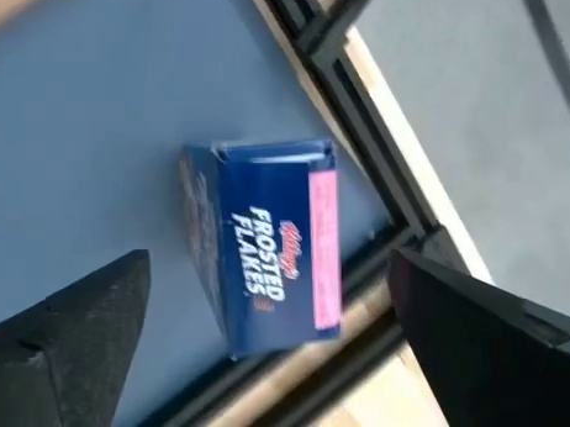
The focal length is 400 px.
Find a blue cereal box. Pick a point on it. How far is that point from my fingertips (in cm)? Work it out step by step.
Where the fingertips would meet: at (278, 272), depth: about 10.9 cm
Blue cereal box: at (268, 244), depth: about 13.3 cm
Forward = object depth - fingertip depth = 13.3 - 10.9 = 2.4 cm
Right of the fingertips: about -0.1 cm
Down from the fingertips: about -0.5 cm
Total distance = sqrt(forward^2 + right^2 + down^2) = sqrt(2.4^2 + (-0.1)^2 + (-0.5)^2) = 2.5 cm
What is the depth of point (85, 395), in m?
0.071
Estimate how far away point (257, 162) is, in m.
0.130
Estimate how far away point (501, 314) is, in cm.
6.9
